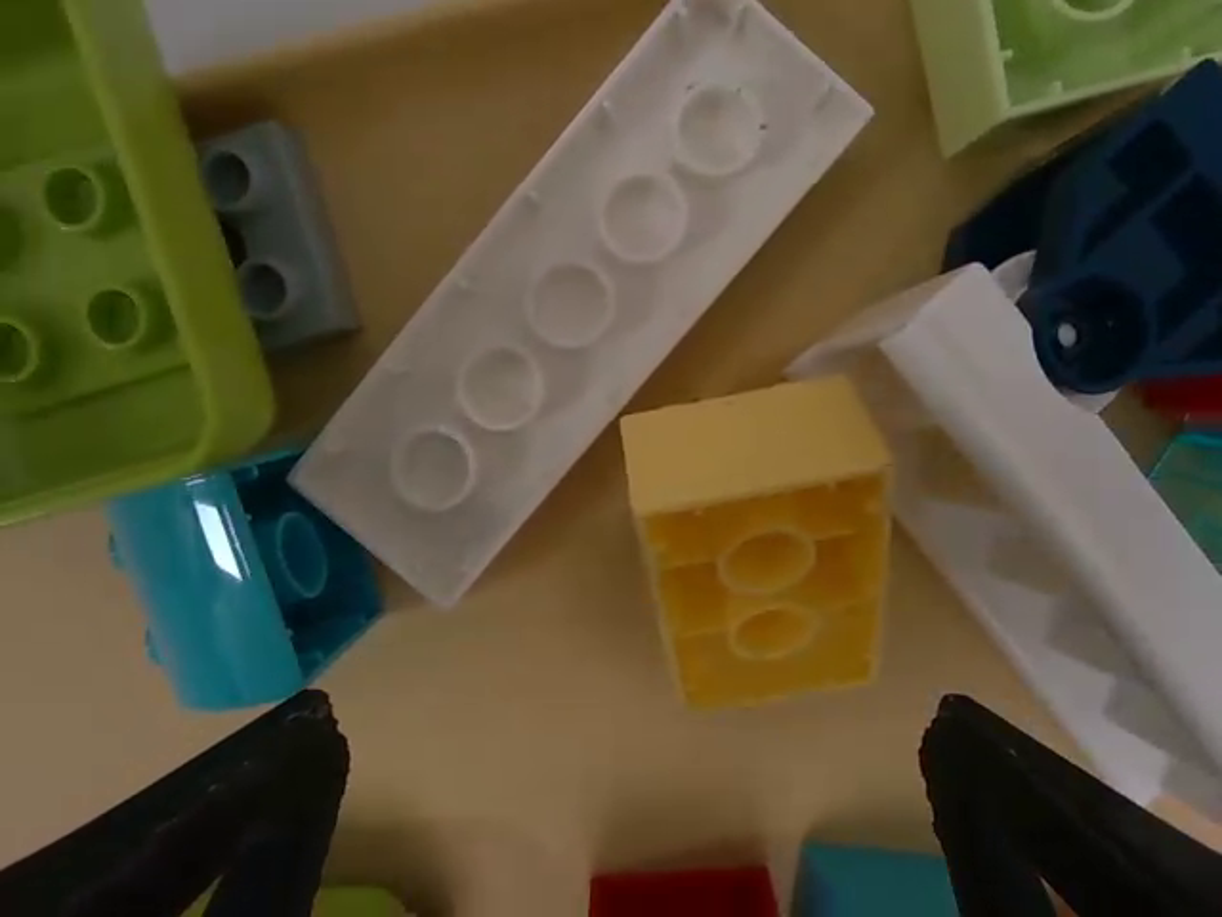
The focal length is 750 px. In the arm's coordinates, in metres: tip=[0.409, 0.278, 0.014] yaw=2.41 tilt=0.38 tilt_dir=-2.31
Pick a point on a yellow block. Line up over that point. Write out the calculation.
Yellow block: at (768, 591)
Going straight down, the gripper lands at: (630, 650)
Offset right in the image: about 0.019 m
Offset up in the image: about 0.016 m
Image right, in the arm's axes = (cos(yaw), sin(yaw)) = (cos(2.41), sin(2.41)) = (-0.744, 0.668)
Image up, in the arm's axes = (-sin(yaw), cos(yaw)) = (-0.668, -0.744)
Move = offset right * image right + offset up * image up = 0.019 * (-0.744, 0.668) + 0.016 * (-0.668, -0.744) = (-0.025, 0.001) m
New position = tip + move = (0.409, 0.278) + (-0.025, 0.001) = (0.384, 0.279) m
Distance to move = sqrt((-0.025)^2 + 0.001^2) = 0.025 m
Lined up already (within 0.02 m)? 0.025 >= 0.02, so no
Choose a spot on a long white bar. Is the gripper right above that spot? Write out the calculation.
Long white bar: at (585, 297)
Going straight down, the gripper lands at: (630, 650)
Offset right in the image: about -0.005 m
Offset up in the image: about 0.058 m
Image right, in the arm's axes = (cos(yaw), sin(yaw)) = (cos(2.41), sin(2.41)) = (-0.744, 0.668)
Image up, in the arm's axes = (-sin(yaw), cos(yaw)) = (-0.668, -0.744)
Move = offset right * image right + offset up * image up = -0.005 * (-0.744, 0.668) + 0.058 * (-0.668, -0.744) = (-0.035, -0.046) m
New position = tip + move = (0.409, 0.278) + (-0.035, -0.046) = (0.374, 0.232) m
Distance to move = sqrt((-0.035)^2 + (-0.046)^2) = 0.058 m
Lined up (within 0.02 m)? 0.058 >= 0.02, so no
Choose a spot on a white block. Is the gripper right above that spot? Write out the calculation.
White block: at (1051, 509)
Going straight down, the gripper lands at: (630, 650)
Offset right in the image: about 0.048 m
Offset up in the image: about 0.031 m
Image right, in the arm's axes = (cos(yaw), sin(yaw)) = (cos(2.41), sin(2.41)) = (-0.744, 0.668)
Image up, in the arm's axes = (-sin(yaw), cos(yaw)) = (-0.668, -0.744)
Move = offset right * image right + offset up * image up = 0.048 * (-0.744, 0.668) + 0.031 * (-0.668, -0.744) = (-0.056, 0.009) m
New position = tip + move = (0.409, 0.278) + (-0.056, 0.009) = (0.353, 0.287) m
Distance to move = sqrt((-0.056)^2 + 0.009^2) = 0.057 m
Lined up (within 0.02 m)? 0.057 >= 0.02, so no
